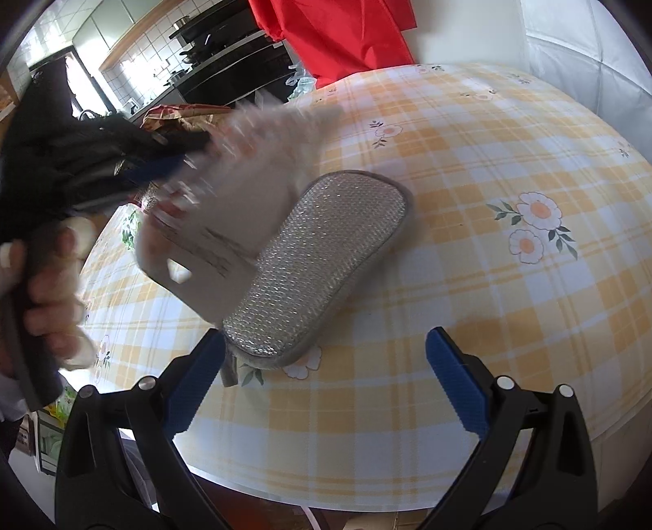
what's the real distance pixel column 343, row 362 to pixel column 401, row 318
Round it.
4cm.
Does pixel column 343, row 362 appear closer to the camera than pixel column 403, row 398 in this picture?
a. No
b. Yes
a.
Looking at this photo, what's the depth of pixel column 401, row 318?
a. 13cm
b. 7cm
a.
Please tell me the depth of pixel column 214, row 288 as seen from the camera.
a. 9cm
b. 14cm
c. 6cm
b.
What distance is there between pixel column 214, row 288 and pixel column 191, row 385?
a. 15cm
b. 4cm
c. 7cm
c.
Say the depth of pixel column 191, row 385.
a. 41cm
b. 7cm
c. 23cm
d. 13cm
b.
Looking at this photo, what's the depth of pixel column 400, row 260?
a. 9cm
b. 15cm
b.
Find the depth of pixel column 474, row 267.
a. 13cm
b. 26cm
a.
